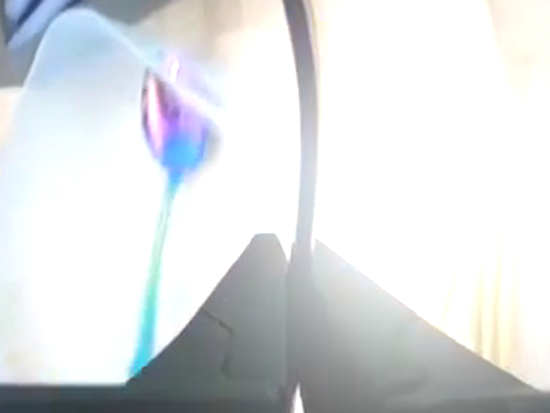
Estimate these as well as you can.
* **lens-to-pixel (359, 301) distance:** 80 millimeters
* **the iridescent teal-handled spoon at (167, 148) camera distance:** 322 millimeters
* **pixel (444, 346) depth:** 69 millimeters
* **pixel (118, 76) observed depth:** 353 millimeters
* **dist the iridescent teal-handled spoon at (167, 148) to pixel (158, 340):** 114 millimeters
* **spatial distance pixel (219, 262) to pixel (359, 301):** 259 millimeters
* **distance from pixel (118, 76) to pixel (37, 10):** 69 millimeters
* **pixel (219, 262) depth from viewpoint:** 335 millimeters
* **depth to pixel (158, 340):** 362 millimeters
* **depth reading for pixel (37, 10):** 363 millimeters
